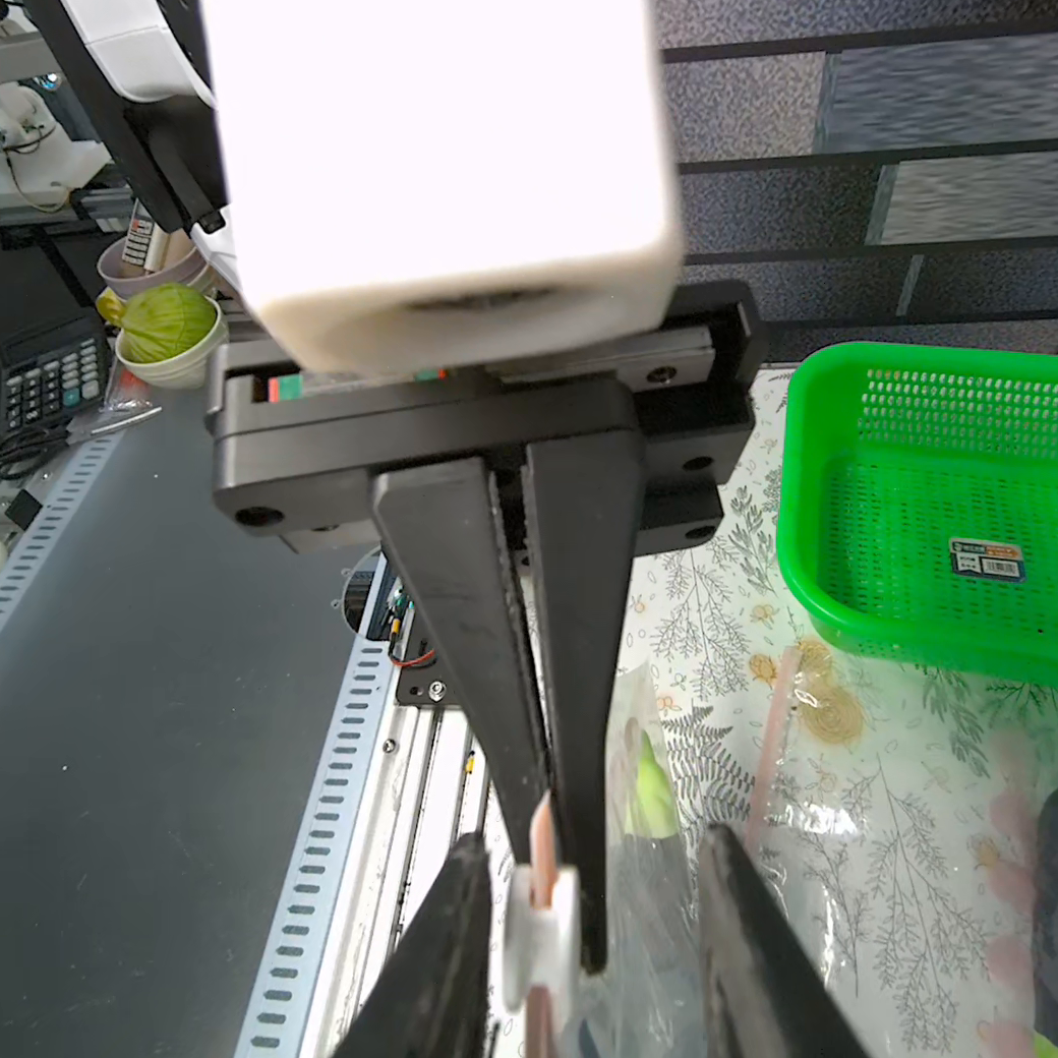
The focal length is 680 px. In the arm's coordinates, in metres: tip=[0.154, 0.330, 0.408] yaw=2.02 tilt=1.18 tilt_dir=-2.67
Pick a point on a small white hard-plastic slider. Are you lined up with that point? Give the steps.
Small white hard-plastic slider: at (537, 927)
Going straight down, the gripper lands at: (593, 878)
Offset right in the image ≈ -0.008 m
Offset up in the image ≈ -0.006 m
Image right, in the arm's axes = (cos(yaw), sin(yaw)) = (cos(2.02), sin(2.02)) = (-0.434, 0.901)
Image up, in the arm's axes = (-sin(yaw), cos(yaw)) = (-0.901, -0.434)
Move = offset right × image right + offset up × image up = -0.008 × (-0.434, 0.901) + (-0.006) × (-0.901, -0.434) = (0.009, -0.005) m
New position = tip + move = (0.154, 0.330) + (0.009, -0.005) = (0.163, 0.325) m
Length of the move = √(0.009² + (-0.005)²) = 0.010 m
Lined up (within 0.02 m)? 0.010 < 0.02, so yes
